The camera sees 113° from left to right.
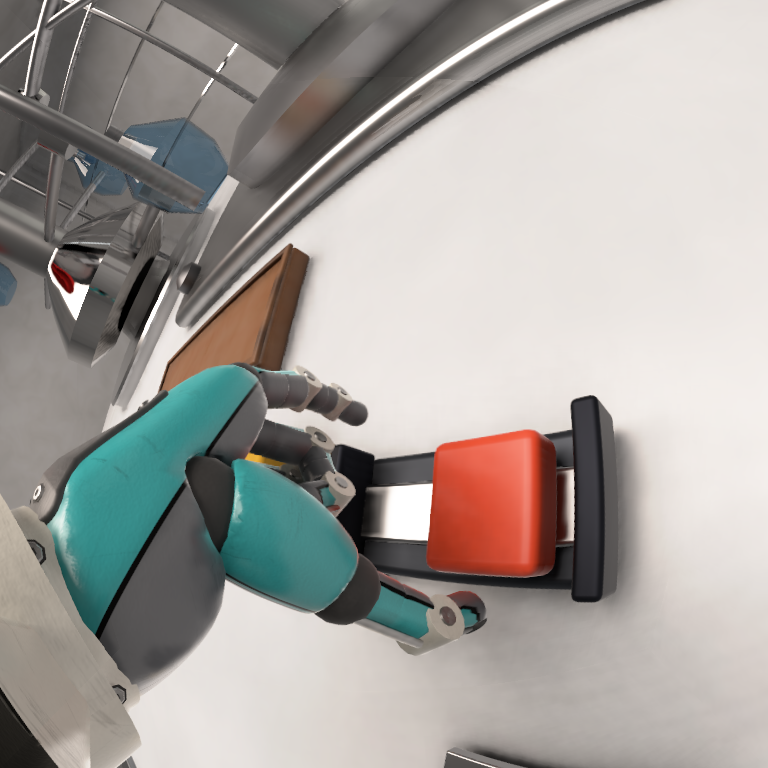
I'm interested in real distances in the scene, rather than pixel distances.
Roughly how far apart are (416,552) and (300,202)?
374 millimetres

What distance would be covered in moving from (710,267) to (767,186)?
4.8cm

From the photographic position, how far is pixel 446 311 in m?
0.183

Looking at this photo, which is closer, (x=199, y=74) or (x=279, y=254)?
(x=279, y=254)

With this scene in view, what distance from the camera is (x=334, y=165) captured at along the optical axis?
338mm

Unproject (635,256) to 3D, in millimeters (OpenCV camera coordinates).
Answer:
(93, -47, 119)

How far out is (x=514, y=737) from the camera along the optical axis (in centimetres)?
8.4

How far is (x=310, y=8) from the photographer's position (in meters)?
0.401

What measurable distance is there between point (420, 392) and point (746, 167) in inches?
6.89

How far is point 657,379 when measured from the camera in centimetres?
10.1

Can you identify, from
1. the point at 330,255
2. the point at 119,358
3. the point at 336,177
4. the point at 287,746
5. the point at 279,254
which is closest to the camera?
the point at 287,746

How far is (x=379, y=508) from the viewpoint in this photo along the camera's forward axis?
15.1cm

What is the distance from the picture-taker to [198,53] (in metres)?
2.356

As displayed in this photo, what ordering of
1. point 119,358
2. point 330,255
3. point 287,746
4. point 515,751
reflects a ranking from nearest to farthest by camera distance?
point 515,751, point 287,746, point 330,255, point 119,358

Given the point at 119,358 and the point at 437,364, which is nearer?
the point at 437,364

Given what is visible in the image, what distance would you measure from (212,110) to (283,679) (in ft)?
14.264

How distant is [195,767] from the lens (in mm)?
190

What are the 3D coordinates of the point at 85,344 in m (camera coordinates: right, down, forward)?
(-0.987, -0.131, 1.027)

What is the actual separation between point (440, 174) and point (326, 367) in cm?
15.0

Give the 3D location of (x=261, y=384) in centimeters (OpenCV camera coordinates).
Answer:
(-2.9, 0.0, 9.0)

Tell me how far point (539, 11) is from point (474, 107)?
10.0cm

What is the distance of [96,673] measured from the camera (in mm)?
24

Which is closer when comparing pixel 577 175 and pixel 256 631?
pixel 577 175
